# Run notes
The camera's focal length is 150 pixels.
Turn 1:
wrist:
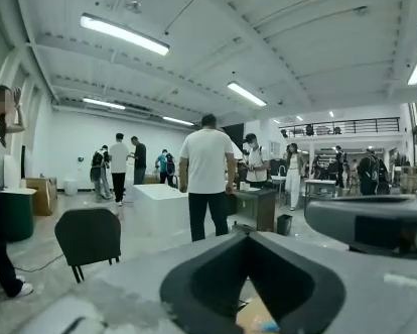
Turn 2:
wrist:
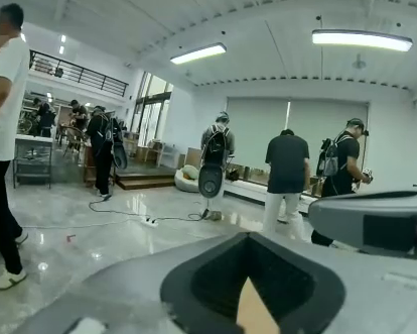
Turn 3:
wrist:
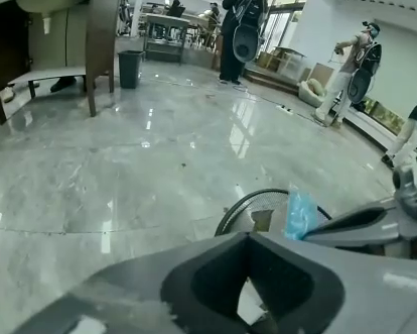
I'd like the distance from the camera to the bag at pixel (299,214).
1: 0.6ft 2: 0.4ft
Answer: 1
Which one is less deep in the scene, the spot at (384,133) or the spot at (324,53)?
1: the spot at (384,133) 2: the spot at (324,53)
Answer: 1
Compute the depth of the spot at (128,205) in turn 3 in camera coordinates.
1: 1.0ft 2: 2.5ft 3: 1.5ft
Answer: 3
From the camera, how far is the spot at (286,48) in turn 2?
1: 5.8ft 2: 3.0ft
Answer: 1
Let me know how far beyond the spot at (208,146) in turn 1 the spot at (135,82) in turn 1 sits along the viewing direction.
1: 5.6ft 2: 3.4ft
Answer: 1
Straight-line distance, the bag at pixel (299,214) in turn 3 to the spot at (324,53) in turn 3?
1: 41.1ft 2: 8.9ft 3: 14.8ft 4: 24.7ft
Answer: 3
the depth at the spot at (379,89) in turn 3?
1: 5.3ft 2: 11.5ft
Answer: 1
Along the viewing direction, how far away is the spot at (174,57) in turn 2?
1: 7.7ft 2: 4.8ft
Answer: 1
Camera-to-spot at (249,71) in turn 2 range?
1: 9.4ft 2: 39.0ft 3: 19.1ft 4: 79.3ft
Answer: 1
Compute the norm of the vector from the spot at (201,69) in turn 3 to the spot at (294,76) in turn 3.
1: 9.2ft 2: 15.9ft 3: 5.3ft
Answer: 1
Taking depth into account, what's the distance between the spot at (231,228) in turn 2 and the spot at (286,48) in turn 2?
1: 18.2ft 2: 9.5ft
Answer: 2
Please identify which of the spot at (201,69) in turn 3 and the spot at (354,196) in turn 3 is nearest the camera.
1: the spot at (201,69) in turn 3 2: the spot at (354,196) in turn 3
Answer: 2
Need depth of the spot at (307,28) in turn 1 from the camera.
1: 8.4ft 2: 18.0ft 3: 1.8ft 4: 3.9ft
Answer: 4
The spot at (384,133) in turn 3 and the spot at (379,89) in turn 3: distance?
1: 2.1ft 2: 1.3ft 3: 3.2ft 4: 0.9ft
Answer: 3
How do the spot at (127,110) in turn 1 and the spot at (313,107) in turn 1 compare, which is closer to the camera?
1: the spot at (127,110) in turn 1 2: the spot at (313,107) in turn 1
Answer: 2
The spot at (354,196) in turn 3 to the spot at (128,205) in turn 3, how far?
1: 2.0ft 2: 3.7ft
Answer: 2
